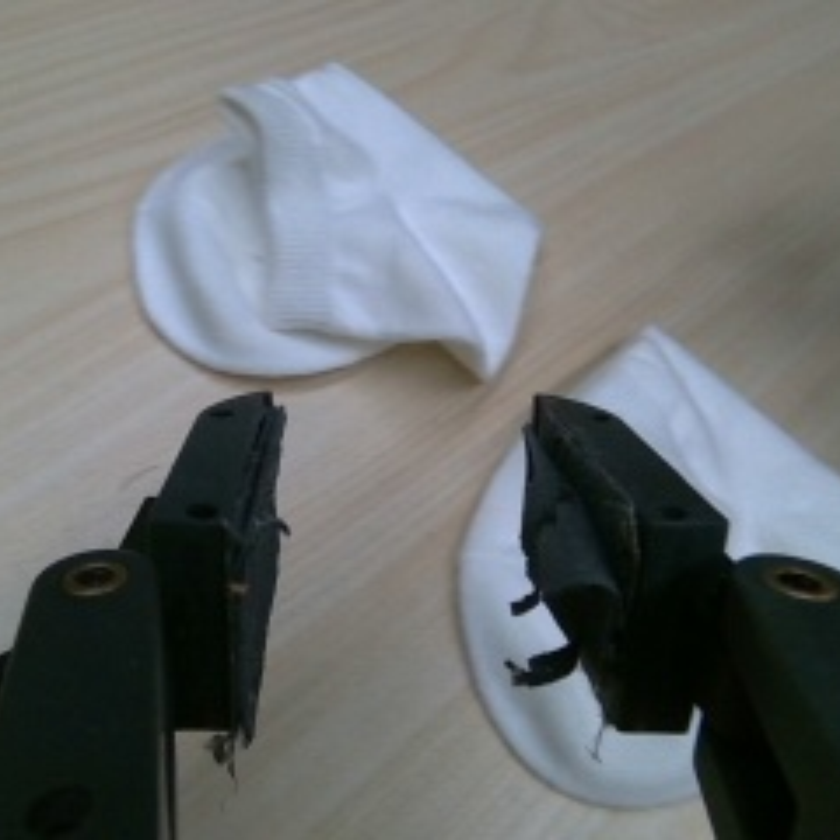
Q1. Looking at the picture, what's the actual width of the white sock at [330, 246]? In cm, please. Reply in plain English.
A1. The real width of the white sock at [330, 246] is roughly 10.3 cm.

